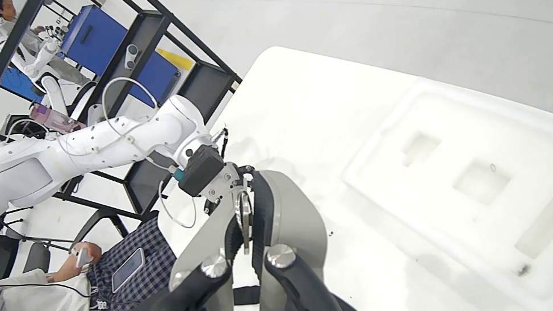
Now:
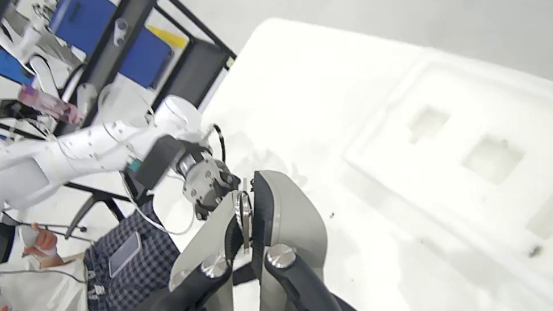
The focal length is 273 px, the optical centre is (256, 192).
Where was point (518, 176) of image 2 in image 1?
[506, 198]
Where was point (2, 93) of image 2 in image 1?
[12, 109]
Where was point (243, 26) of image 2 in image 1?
[248, 53]
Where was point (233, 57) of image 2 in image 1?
[238, 81]
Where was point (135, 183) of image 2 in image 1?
[140, 199]
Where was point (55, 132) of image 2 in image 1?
hidden
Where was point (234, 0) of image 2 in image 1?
[239, 26]
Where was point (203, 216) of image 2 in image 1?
hidden
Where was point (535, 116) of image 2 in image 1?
[521, 142]
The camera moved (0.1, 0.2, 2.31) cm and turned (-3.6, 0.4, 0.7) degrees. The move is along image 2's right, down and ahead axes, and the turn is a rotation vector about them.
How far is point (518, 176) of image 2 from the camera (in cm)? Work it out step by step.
Same point in image 1: (506, 198)
Lens distortion: too large to triangulate
Depth ≈ 30.2 cm
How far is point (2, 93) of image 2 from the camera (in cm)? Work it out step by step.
Same point in image 1: (12, 109)
Lens distortion: too large to triangulate
Depth ≈ 404.2 cm
